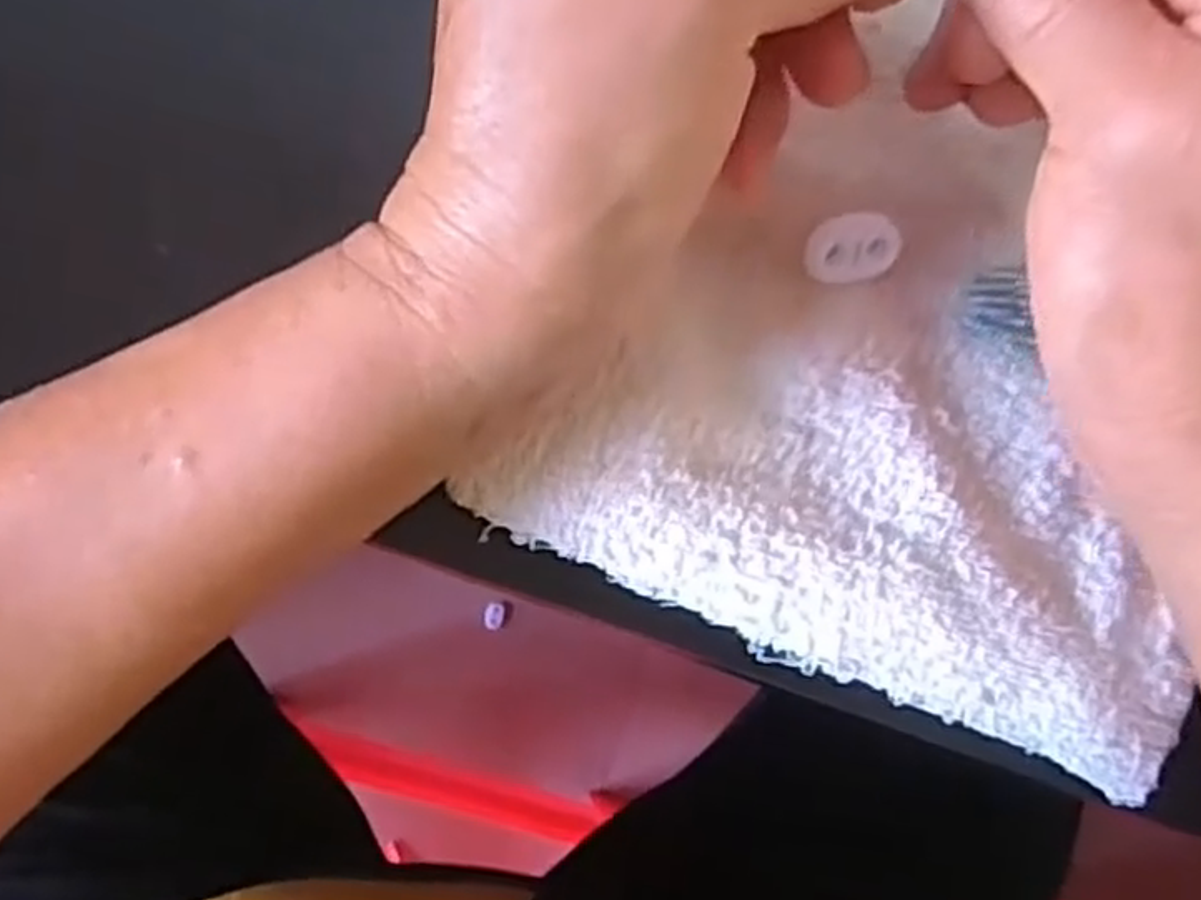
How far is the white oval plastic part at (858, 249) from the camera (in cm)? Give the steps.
Opposite edges: (803, 248), (902, 248)
True span ≈ 2.3 cm
Span in the image = 902 − 803 = 99 px
Focal length ≈ 1160 px
Distance from the camera = focal length × true span / span in the image = 1160 × 2.3 / 99 = 26.9 cm
